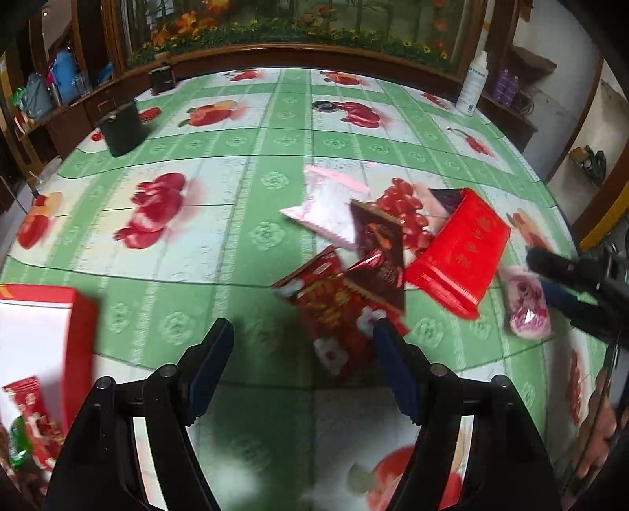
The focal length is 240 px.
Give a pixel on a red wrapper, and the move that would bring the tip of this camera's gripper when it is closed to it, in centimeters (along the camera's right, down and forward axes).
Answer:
(330, 310), offset (1.4, -0.8, -1.2)

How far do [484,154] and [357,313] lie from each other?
360 mm

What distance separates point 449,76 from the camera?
808mm

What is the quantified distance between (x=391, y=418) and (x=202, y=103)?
0.428 meters

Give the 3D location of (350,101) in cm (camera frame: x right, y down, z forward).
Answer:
(7.4, -24.1, 31.2)

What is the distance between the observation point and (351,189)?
0.565ft

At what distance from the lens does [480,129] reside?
1.127 ft

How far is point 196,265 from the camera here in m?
0.148

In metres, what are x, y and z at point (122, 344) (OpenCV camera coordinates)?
(-0.113, 0.054, 0.113)

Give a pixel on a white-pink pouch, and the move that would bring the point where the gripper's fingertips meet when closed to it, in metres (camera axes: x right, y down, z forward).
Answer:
(330,204), offset (0.018, -0.069, 0.024)

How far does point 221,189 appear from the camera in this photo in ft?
0.611

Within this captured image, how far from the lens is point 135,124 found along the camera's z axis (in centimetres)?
21.1

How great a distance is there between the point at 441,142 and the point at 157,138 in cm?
37.6

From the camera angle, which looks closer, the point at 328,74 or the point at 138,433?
the point at 138,433

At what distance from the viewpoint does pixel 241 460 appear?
8.8 centimetres

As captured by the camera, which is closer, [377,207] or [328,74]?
[377,207]

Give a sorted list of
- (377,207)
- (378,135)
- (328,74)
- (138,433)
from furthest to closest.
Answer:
(328,74)
(378,135)
(377,207)
(138,433)

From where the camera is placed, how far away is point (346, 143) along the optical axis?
234 millimetres

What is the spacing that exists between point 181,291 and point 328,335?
0.093 m

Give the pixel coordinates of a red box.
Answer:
[59,346]
